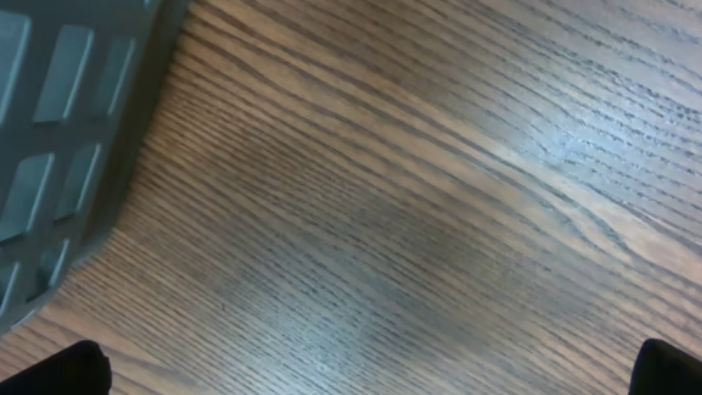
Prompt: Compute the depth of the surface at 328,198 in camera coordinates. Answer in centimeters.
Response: I'd say 19.3 centimetres.

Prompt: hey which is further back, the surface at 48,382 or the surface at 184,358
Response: The surface at 184,358 is further away.

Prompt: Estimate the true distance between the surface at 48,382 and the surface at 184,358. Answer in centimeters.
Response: Estimated: 15.3 centimetres.

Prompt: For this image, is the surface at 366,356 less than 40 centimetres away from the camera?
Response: Yes.

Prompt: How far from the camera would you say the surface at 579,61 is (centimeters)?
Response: It's 16.8 centimetres away.

